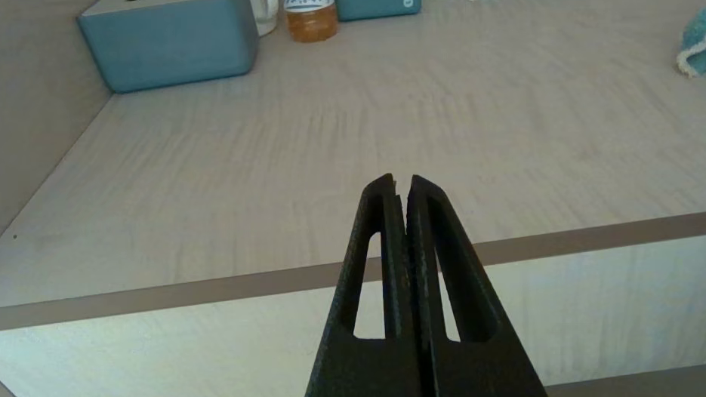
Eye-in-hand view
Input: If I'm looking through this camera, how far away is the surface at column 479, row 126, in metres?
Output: The surface at column 479, row 126 sits about 0.394 metres away.
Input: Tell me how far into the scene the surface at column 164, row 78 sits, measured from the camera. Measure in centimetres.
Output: Its depth is about 52.5 centimetres.
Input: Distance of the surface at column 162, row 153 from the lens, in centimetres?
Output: Around 42.4 centimetres.
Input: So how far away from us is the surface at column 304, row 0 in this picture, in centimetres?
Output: The surface at column 304, row 0 sits about 57.0 centimetres away.
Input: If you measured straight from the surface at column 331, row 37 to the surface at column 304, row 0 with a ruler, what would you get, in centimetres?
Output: Around 5.7 centimetres, point to point.
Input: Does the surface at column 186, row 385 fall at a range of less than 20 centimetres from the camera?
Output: No.
